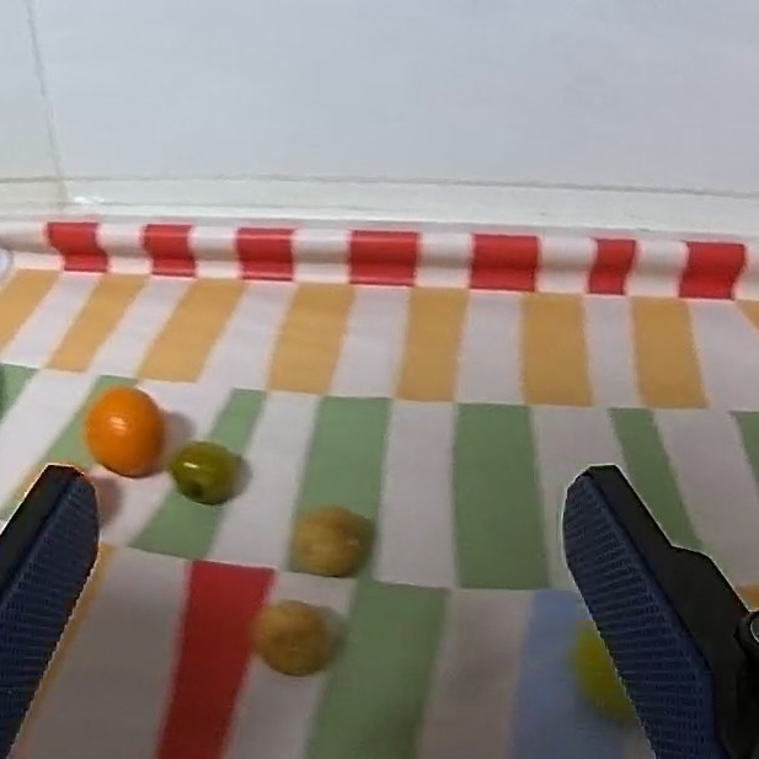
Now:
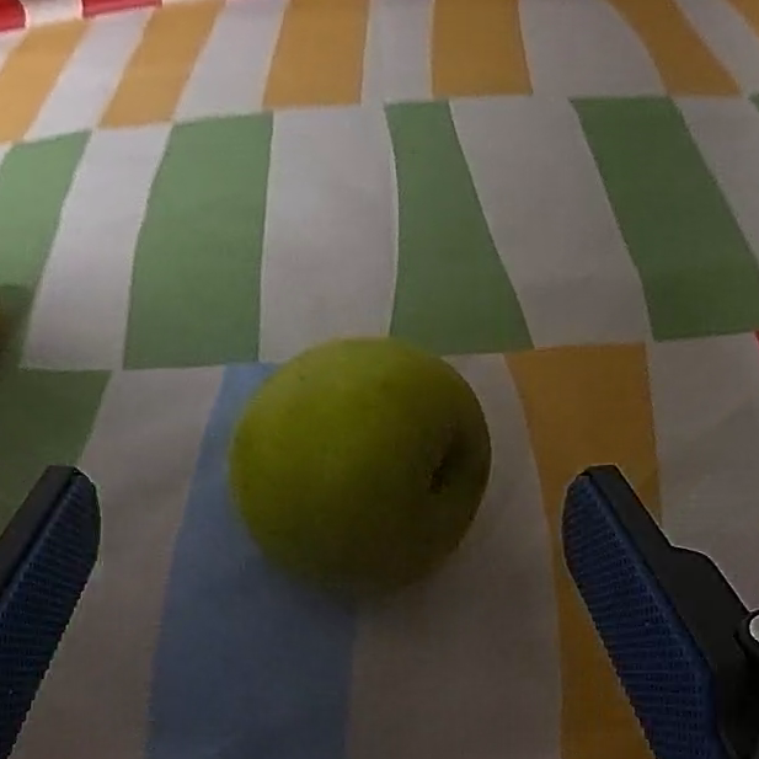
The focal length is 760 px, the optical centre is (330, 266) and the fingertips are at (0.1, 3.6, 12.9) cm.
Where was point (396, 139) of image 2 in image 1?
[619, 436]
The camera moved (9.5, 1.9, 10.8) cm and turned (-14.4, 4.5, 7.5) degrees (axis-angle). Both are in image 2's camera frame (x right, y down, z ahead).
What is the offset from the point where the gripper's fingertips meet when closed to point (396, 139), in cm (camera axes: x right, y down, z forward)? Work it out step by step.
Same point in image 1: (619, 436)
Lens distortion: too large to triangulate
Estimated depth ≈ 25.6 cm
Right of the camera = (x - centre x) · depth / focal length = (396 - 330) · 25.6 / 760 = 2.2 cm
Down from the camera = (y - centre y) · depth / focal length = (139 - 266) · 25.6 / 760 = -4.3 cm
From the fingertips = (right, down, depth) - fingertips = (2.2, -4.3, 25.6) - (0.1, 3.6, 12.9) = (2.1, -7.9, 12.7) cm
Between the fingers? no
